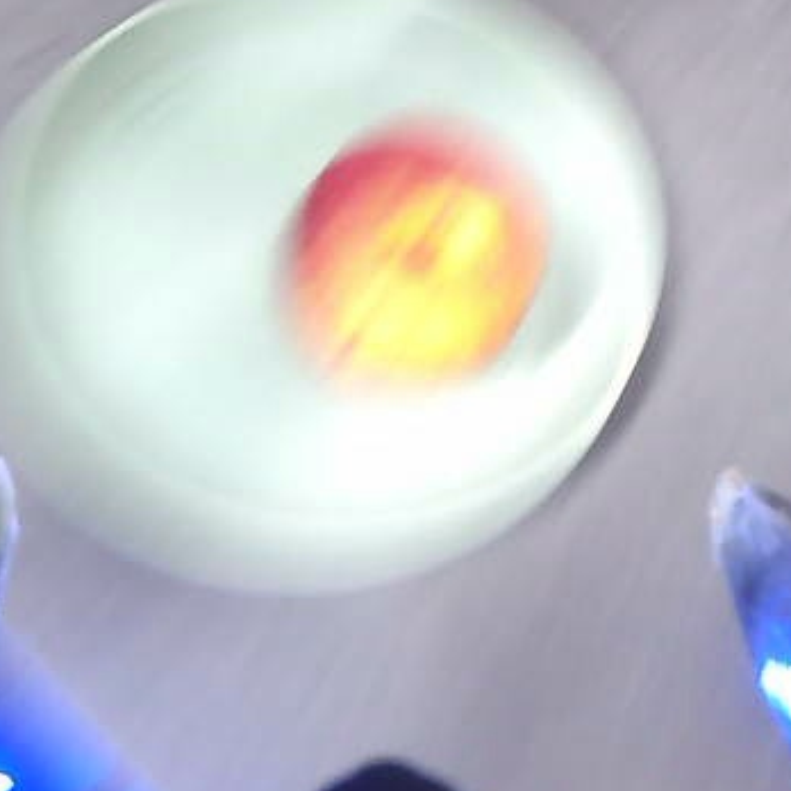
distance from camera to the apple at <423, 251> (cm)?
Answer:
Roughly 26.0 centimeters
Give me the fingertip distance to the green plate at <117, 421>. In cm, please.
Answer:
Roughly 19.7 centimeters
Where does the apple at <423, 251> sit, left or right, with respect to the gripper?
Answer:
Right
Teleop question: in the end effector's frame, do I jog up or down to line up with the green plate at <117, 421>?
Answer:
Down
